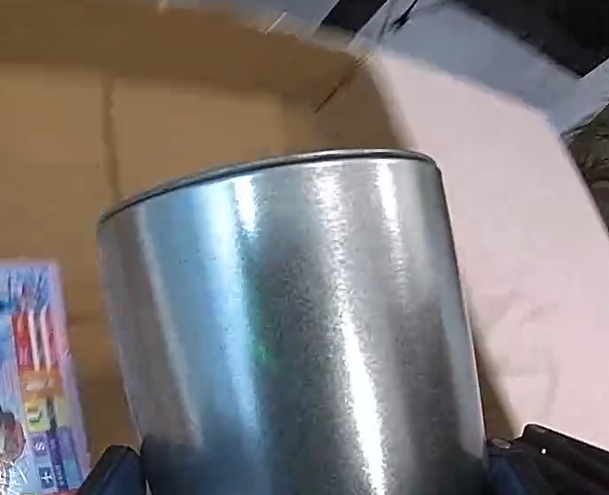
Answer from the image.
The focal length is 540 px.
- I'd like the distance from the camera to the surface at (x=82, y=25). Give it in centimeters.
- 29.2 cm.
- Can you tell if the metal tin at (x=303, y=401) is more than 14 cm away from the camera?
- No.
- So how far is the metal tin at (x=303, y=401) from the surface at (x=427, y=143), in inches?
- 19.2 in.
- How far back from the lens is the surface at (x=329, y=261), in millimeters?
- 88 mm.
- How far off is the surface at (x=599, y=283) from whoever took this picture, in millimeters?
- 668 mm.
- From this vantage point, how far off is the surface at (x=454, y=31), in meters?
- 1.138 m.
